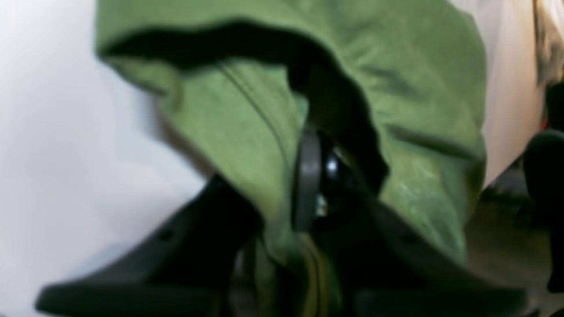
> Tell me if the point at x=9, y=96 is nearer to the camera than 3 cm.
Nope.
